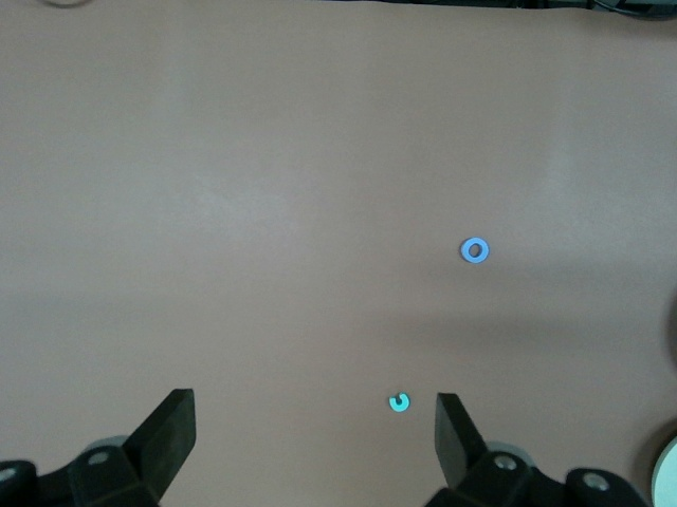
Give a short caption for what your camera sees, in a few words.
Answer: Two small items between gripper fingers and beyond
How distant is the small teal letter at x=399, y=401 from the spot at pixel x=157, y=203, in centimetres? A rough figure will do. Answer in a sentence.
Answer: A straight line from the spot at pixel x=157, y=203 to the small teal letter at x=399, y=401 would be 42 centimeters long.
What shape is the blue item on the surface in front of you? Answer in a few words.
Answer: A ring
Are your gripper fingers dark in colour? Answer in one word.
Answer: Yes
